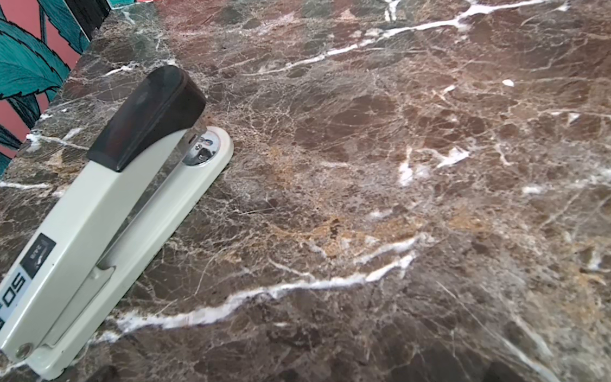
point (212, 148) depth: 9.1 inches
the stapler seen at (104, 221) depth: 6.8 inches
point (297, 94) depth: 10.3 inches
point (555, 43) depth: 10.0 inches
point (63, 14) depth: 15.5 inches
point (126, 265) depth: 7.5 inches
